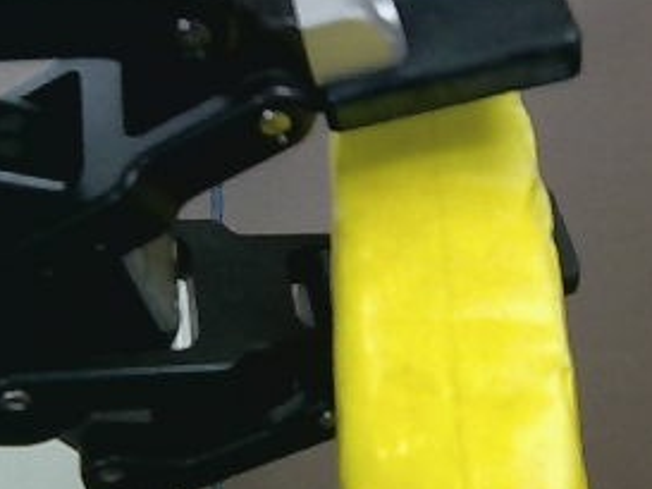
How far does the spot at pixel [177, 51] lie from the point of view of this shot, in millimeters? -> It's roughly 147 millimeters from the lens.
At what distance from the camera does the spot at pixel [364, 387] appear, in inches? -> I'd say 5.6 inches.
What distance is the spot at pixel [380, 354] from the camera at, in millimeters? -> About 143 millimeters.
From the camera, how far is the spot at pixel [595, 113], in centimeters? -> Roughly 42.9 centimeters.
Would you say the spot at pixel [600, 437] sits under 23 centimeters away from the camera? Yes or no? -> No.
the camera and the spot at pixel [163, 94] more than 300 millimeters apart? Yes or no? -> No.
